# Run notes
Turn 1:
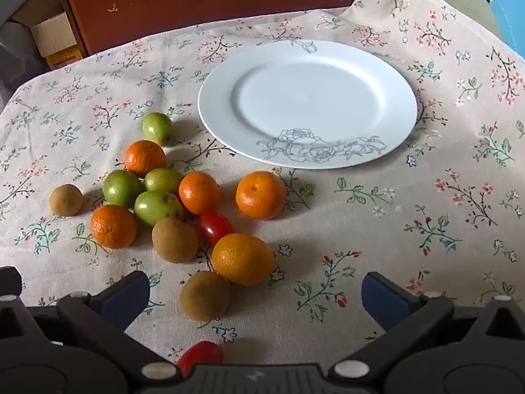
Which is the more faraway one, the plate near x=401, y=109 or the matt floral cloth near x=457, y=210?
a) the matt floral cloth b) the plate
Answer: b
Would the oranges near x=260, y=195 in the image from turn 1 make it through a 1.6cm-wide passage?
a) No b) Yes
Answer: a
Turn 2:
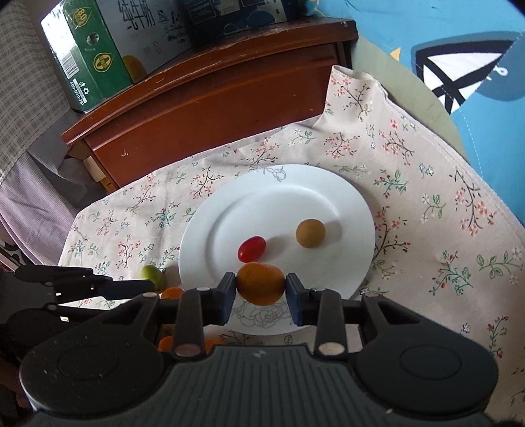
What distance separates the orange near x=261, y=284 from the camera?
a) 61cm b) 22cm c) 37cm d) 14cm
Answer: d
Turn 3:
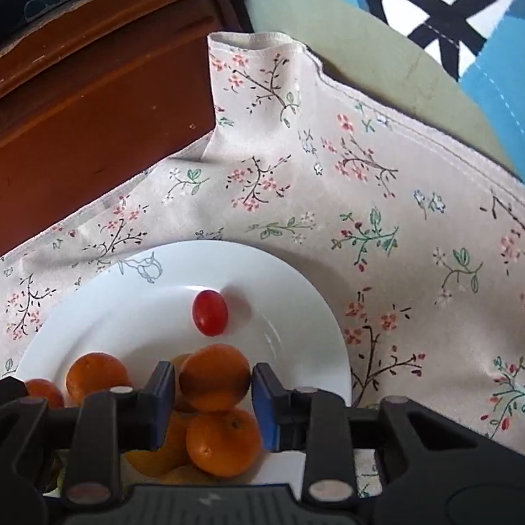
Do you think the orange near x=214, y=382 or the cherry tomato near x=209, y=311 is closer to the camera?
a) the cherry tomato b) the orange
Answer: b
